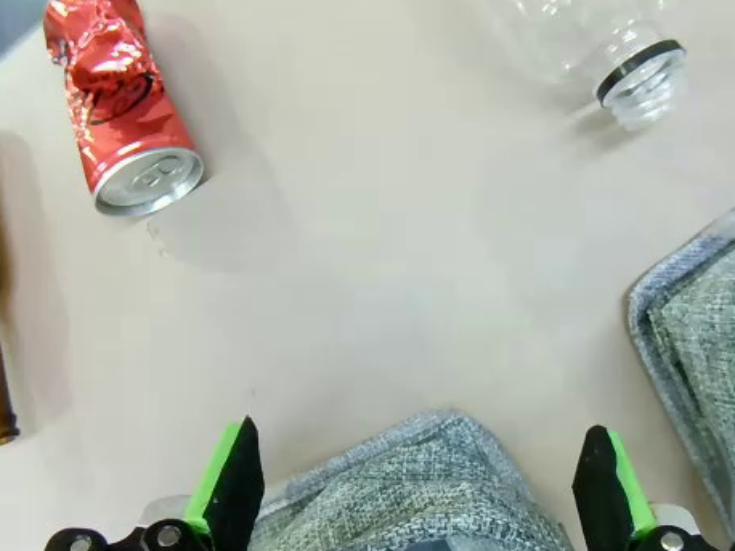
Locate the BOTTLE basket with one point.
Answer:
(397, 489)

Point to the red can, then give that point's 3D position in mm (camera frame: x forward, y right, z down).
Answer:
(116, 97), at (236, -112, -80)

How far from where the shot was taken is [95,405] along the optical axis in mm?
269

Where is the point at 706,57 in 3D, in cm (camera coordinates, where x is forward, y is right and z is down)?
(23.5, 16.3, -10.7)

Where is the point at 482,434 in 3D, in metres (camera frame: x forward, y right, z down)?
(0.230, 0.047, 0.065)

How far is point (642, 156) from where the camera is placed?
0.236m

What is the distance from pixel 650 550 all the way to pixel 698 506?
0.169 meters

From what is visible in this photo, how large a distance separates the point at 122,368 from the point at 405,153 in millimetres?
171

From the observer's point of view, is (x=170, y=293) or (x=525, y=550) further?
(x=170, y=293)

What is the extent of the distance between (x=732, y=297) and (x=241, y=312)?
19.9 cm

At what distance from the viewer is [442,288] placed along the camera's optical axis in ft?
0.805

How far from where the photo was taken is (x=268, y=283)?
0.852ft

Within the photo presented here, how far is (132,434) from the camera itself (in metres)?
0.264

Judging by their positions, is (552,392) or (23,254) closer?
(552,392)

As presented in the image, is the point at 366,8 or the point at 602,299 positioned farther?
the point at 366,8

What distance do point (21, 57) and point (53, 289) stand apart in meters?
0.160

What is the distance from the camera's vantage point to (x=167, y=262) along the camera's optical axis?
0.887 feet

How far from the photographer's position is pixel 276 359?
0.255 m

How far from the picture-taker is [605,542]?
0.107 meters
